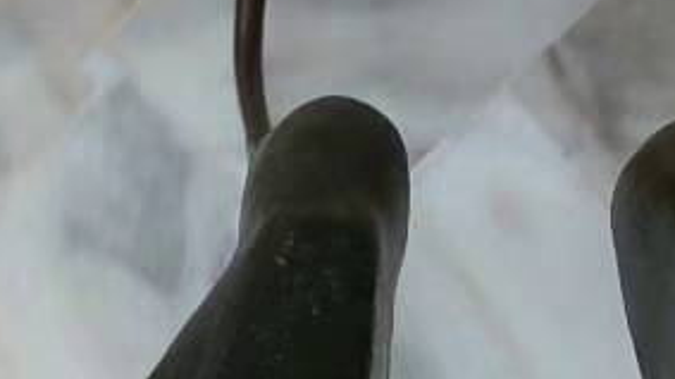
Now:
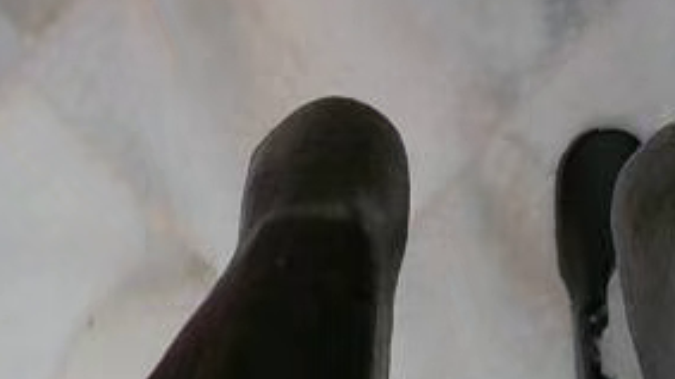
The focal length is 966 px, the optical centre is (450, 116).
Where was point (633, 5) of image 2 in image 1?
hidden
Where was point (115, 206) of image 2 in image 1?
out of view
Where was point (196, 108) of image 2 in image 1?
out of view
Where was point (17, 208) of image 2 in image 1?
out of view
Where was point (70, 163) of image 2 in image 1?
out of view
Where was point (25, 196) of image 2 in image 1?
out of view
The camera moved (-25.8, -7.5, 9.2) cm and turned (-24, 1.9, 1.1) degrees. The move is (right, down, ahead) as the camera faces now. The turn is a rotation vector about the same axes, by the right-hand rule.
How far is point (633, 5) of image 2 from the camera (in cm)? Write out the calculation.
Match in image 1: hidden, so can't triangulate
Depth by eye ≈ 63.2 cm
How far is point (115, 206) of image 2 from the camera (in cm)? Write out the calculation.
Match in image 1: out of view, so can't triangulate
Depth by eye ≈ 66.7 cm
